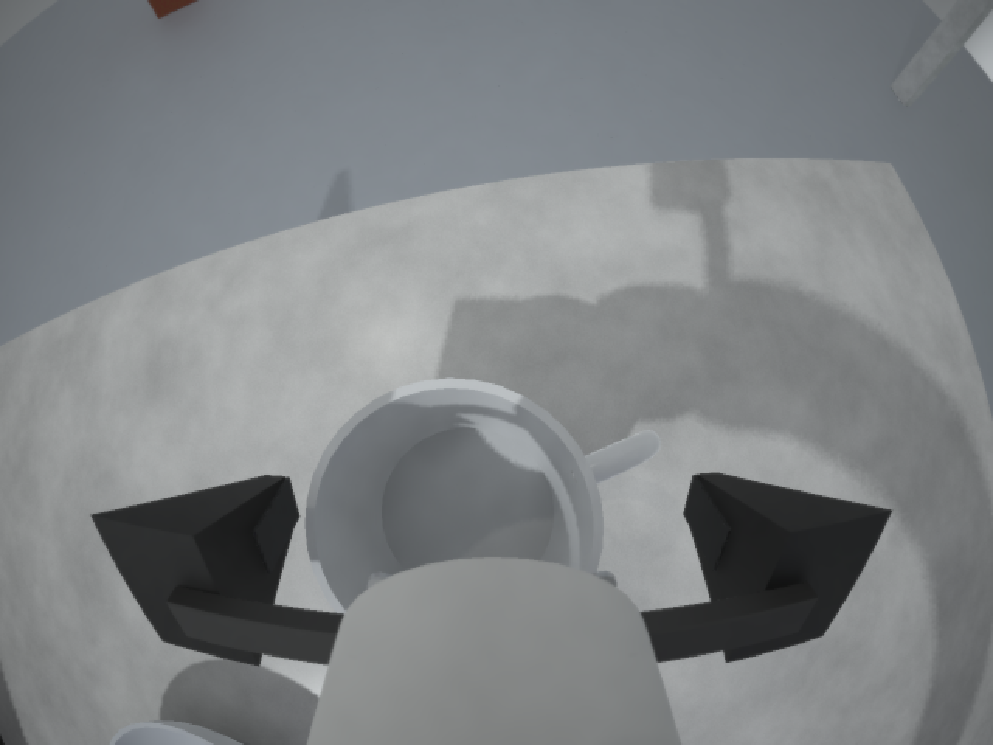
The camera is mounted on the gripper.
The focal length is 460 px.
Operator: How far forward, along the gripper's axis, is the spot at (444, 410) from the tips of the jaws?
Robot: About 5.7 cm
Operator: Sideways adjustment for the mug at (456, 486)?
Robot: 1.6 cm to the left
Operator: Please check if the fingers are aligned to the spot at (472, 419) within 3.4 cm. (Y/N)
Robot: Y
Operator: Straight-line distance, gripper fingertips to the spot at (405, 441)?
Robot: About 8.9 cm
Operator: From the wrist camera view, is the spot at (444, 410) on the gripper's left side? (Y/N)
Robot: Y
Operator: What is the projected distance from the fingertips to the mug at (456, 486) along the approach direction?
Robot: About 8.2 cm
